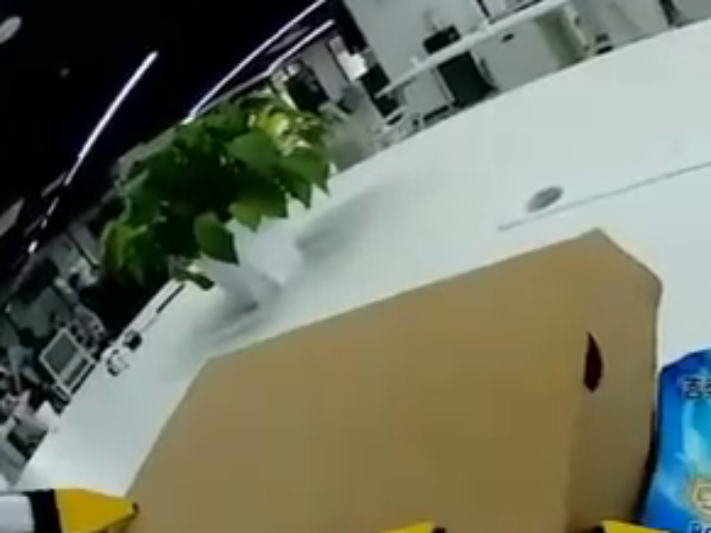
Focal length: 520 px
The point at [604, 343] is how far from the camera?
14.2 centimeters
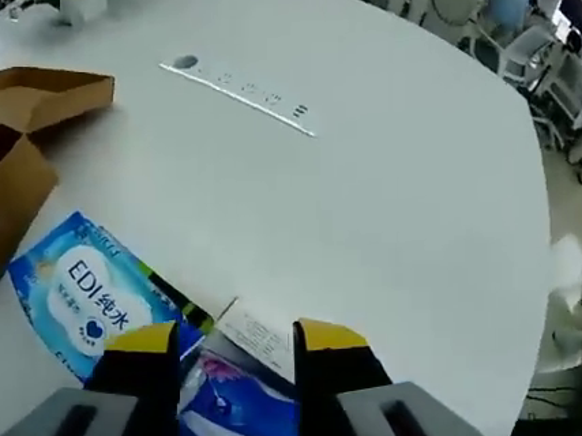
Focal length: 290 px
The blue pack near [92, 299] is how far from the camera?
18.7 centimeters
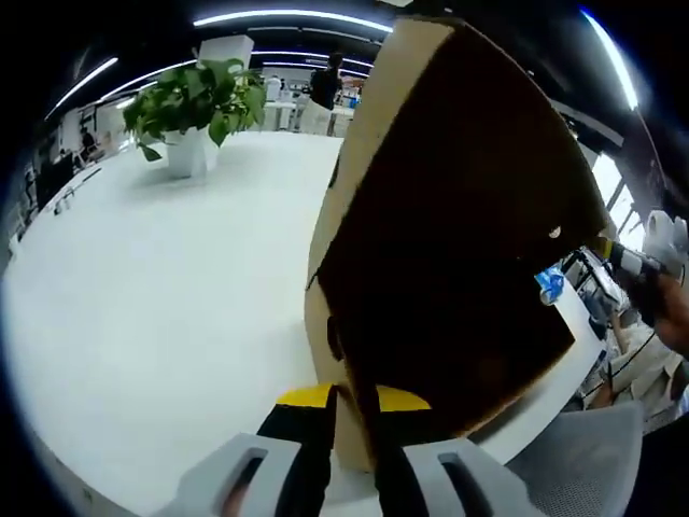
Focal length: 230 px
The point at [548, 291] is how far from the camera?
35.9 centimeters
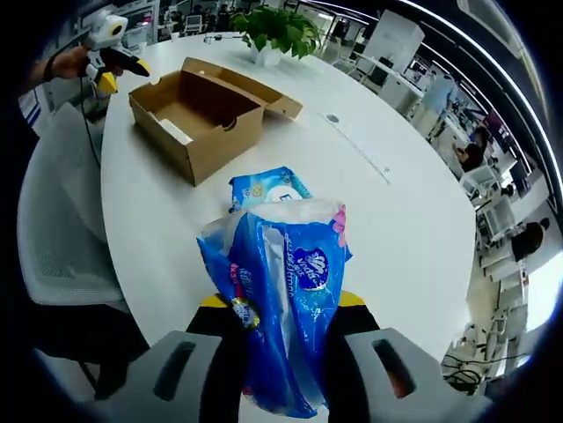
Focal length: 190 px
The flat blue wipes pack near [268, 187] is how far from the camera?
25.6 centimeters
